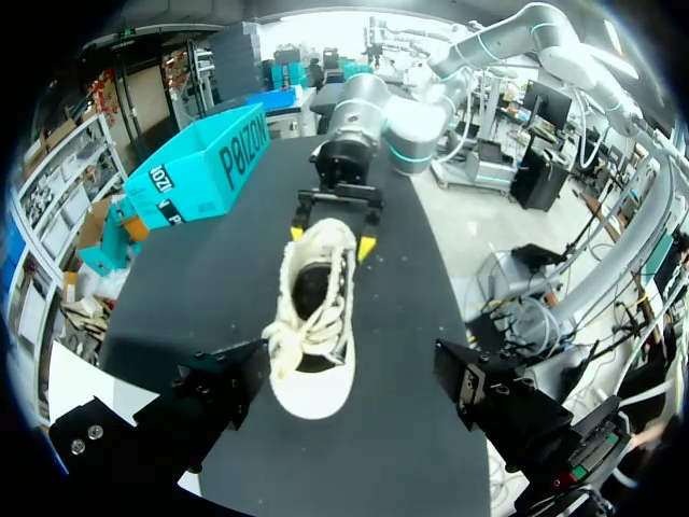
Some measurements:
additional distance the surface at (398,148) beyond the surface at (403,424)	229 mm.
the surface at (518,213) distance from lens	1681 mm.
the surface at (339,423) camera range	210 mm.
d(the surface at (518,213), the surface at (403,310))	2117 mm.
